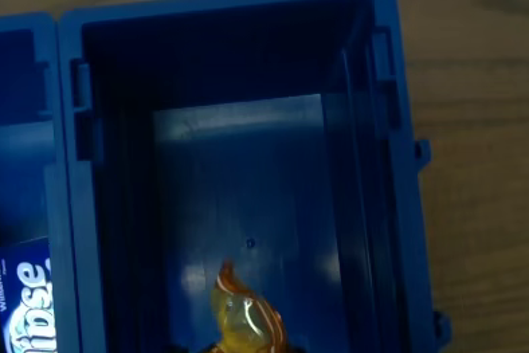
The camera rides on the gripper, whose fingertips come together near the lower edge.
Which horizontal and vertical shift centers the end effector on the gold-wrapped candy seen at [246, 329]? 0.0 cm to the right / 1.8 cm up
